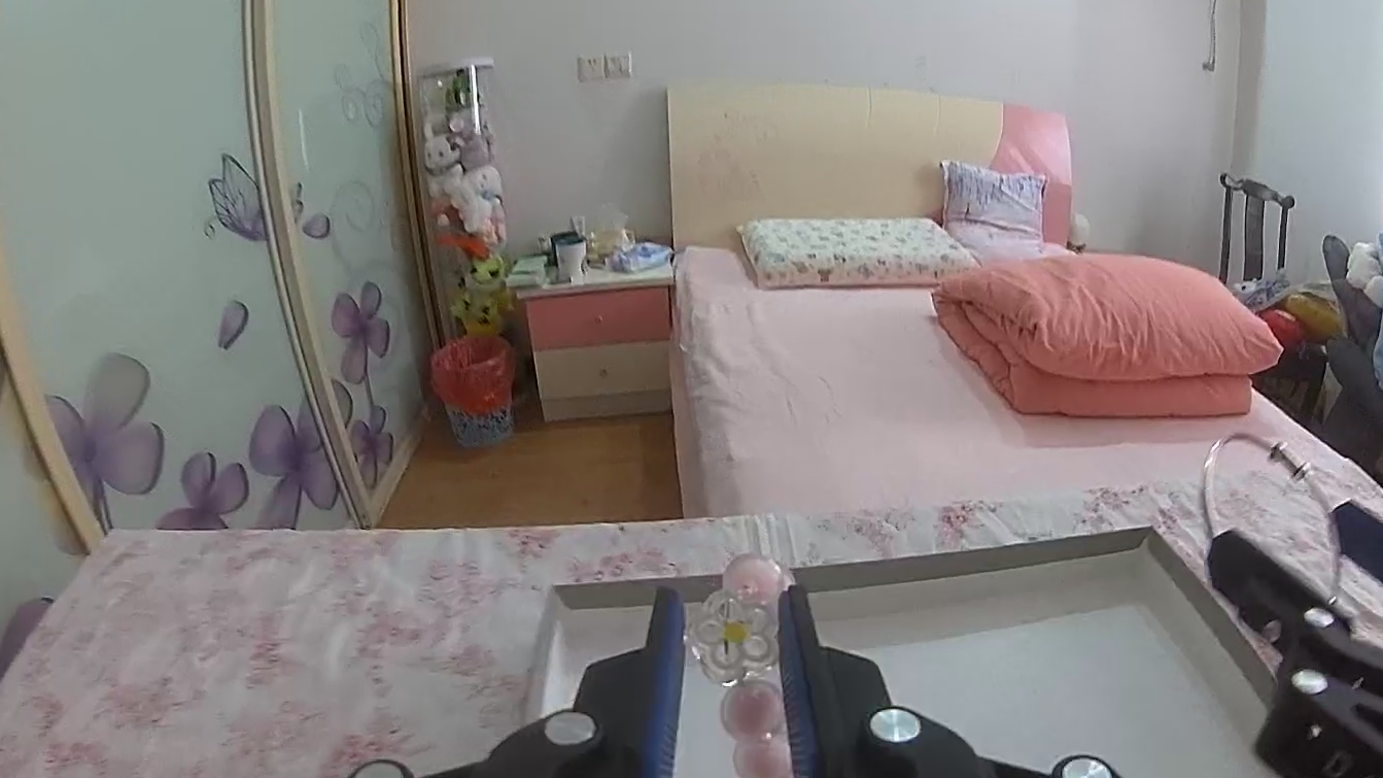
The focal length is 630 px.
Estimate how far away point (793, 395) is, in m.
1.185
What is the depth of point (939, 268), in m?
1.691
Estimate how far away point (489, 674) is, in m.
0.273
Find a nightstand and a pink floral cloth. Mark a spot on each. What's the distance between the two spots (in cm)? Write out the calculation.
Nightstand: at (599, 336), depth: about 186.7 cm
Pink floral cloth: at (262, 699), depth: about 24.0 cm
Gap in the image plane: about 50.3 cm
Depth gap = 186.7 - 24.0 = 162.7 cm
Total distance = sqrt(gap in the image plane^2 + depth gap^2) = sqrt(50.3^2 + 162.7^2) = 170.3 cm
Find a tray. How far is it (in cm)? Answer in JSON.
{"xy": [1045, 652], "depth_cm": 27.3}
